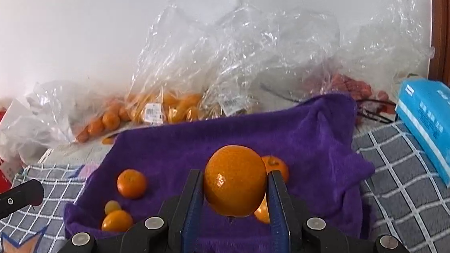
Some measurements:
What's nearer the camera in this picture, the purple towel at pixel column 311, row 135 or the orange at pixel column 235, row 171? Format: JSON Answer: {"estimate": "orange"}
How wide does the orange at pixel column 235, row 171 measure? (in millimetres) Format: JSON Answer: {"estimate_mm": 28}
